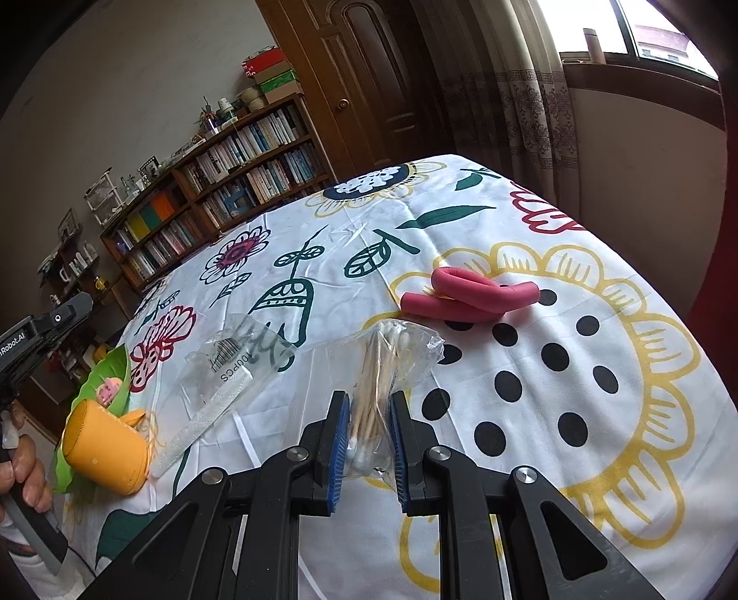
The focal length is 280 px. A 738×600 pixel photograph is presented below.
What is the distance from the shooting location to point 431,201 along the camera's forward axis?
32.6 centimetres

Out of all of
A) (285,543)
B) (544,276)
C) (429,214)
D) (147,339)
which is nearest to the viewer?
(285,543)

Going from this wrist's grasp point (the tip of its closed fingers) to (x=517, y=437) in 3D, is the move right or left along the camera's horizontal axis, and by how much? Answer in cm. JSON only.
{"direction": "right", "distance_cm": 7.5}

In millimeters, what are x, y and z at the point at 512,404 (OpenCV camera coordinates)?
(77, 44, 138)

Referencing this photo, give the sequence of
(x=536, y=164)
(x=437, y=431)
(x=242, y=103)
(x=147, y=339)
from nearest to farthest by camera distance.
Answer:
(x=437, y=431), (x=147, y=339), (x=536, y=164), (x=242, y=103)

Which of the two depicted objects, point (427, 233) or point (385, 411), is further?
point (427, 233)

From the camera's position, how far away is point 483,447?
0.421ft

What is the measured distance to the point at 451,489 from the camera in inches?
2.45

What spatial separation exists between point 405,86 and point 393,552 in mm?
1951

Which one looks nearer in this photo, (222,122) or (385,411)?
(385,411)

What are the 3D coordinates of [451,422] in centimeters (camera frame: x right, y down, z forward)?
(4.4, 5.3, 14.4)

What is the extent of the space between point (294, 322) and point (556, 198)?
1.287 m

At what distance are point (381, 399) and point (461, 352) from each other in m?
0.077

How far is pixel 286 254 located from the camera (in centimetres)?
34.8

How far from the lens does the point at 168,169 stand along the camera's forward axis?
1.118 m

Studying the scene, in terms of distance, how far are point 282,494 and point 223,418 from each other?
16.8 centimetres

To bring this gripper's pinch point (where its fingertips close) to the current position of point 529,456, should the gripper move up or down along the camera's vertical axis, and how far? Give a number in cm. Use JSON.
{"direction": "down", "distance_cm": 2.9}

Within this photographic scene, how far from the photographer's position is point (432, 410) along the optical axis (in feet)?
0.502

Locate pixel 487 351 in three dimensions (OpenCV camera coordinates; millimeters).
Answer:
(72, 17, 166)

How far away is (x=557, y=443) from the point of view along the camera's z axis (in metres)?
0.114

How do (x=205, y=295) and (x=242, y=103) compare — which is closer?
(x=205, y=295)

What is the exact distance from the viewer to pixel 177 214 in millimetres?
1337

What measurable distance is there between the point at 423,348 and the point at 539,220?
0.217 meters

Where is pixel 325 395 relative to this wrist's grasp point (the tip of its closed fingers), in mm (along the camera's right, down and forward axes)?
(-25, 1, 17)

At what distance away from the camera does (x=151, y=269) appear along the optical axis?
152.6 centimetres

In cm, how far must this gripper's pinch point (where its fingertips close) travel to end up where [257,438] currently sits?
10.0

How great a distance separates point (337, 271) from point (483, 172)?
0.278 m
